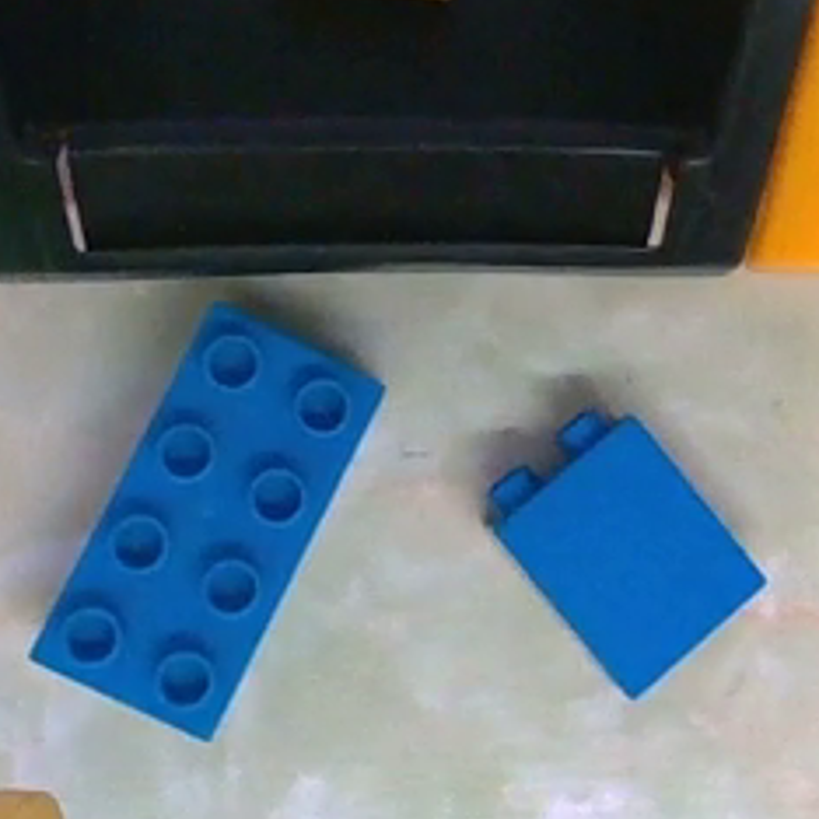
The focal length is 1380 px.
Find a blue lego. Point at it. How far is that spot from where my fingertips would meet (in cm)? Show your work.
Where the fingertips would meet: at (565, 779), depth ~ 9.5 cm
Blue lego: at (166, 610), depth ~ 21.9 cm
Ahead = object depth - fingertip depth = 21.9 - 9.5 = 12.4 cm
Right of the fingertips ~ -6.2 cm
Down from the fingertips ~ 1.2 cm
Total distance = sqrt(ahead**2 + right**2 + down**2) = sqrt(12.4**2 + (-6.2)**2 + 1.2**2) = 13.9 cm
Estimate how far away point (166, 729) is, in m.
0.236
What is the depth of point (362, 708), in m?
0.242
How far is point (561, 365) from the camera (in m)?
0.252
